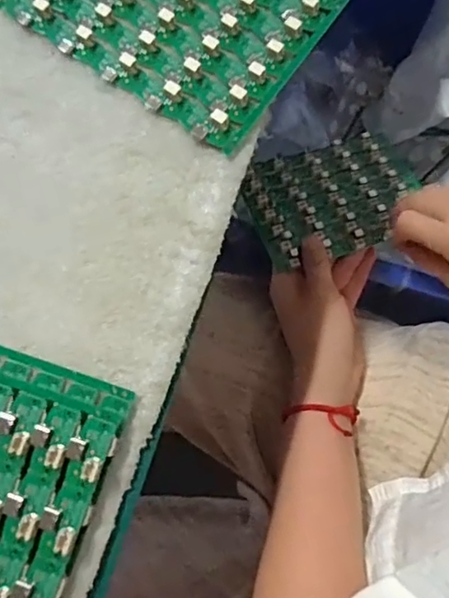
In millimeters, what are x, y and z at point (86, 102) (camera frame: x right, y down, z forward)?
(-75, -107, 308)

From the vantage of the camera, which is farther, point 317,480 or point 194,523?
point 194,523

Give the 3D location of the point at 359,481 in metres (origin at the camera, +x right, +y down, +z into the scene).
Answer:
(0.098, 0.132, 0.423)

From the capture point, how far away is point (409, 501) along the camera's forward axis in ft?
1.309

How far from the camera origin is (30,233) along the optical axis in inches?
11.59

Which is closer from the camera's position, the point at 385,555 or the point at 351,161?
the point at 385,555

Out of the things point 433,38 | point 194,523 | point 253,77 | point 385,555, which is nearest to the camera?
point 253,77

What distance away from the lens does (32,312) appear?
0.921 ft

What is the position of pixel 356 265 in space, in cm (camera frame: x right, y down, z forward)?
(11.1, -2.8, 48.5)

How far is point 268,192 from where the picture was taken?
0.500 meters

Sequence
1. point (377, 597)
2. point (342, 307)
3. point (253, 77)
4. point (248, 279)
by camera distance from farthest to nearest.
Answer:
point (248, 279) > point (342, 307) > point (377, 597) > point (253, 77)

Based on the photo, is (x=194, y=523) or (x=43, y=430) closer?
(x=43, y=430)

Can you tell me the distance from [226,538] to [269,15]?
1.462 feet

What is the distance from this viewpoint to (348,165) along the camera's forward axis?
0.520 meters

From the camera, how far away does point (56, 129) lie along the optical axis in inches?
12.11

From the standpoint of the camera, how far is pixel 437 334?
0.493 meters

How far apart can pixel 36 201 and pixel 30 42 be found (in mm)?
94

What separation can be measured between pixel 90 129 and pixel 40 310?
0.332 feet

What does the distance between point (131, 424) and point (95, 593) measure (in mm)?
72

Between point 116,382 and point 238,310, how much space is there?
21.3 centimetres

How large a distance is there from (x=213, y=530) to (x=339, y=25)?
59.4 cm

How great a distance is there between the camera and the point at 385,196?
1.654ft

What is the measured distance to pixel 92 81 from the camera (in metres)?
0.310
